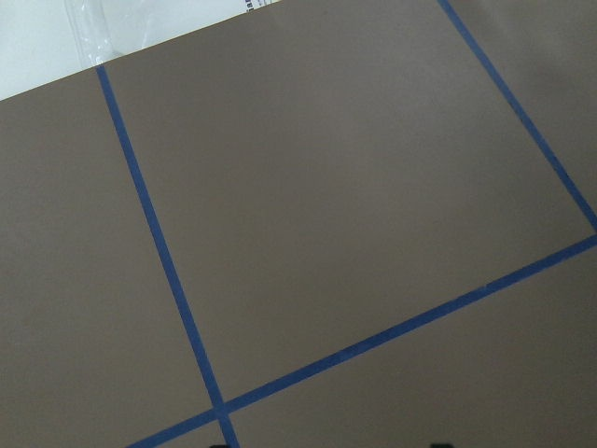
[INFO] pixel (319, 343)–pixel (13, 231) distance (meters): 0.324
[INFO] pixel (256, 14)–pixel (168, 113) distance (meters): 0.161
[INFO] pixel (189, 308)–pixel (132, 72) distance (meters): 0.276
